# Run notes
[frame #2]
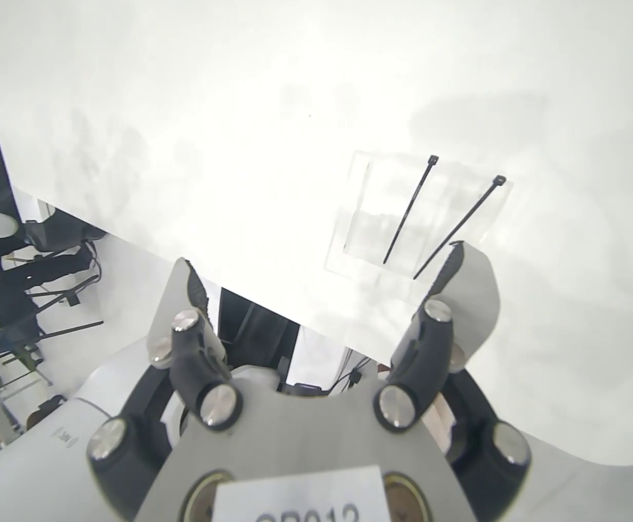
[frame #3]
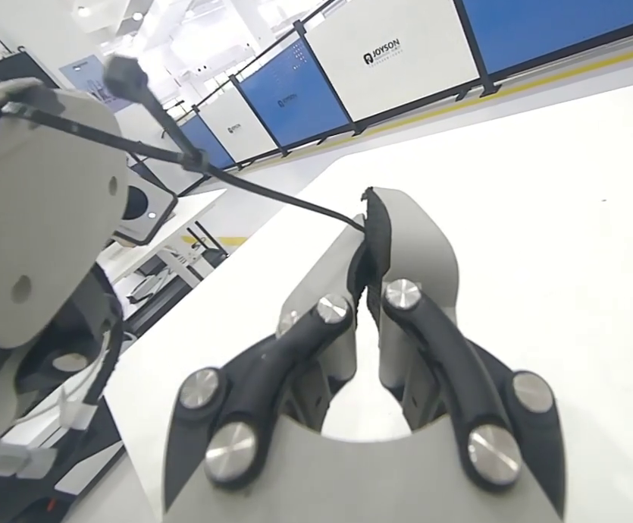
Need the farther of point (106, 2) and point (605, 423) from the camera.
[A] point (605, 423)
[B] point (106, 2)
[B] point (106, 2)
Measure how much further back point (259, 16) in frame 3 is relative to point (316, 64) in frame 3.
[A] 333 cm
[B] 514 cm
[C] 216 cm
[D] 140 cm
[A] 333 cm
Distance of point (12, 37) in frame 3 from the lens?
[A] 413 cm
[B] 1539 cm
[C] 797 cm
[A] 413 cm
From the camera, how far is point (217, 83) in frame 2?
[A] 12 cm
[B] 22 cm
[B] 22 cm
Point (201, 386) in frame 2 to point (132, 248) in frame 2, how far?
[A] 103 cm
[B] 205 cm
[B] 205 cm
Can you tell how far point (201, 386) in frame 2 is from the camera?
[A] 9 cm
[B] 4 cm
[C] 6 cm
[C] 6 cm
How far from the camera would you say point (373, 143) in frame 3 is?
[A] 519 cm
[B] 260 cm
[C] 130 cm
[B] 260 cm
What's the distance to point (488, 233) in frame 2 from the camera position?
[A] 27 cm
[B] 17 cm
[B] 17 cm
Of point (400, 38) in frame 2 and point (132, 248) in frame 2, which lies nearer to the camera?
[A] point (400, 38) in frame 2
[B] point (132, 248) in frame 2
[A] point (400, 38) in frame 2
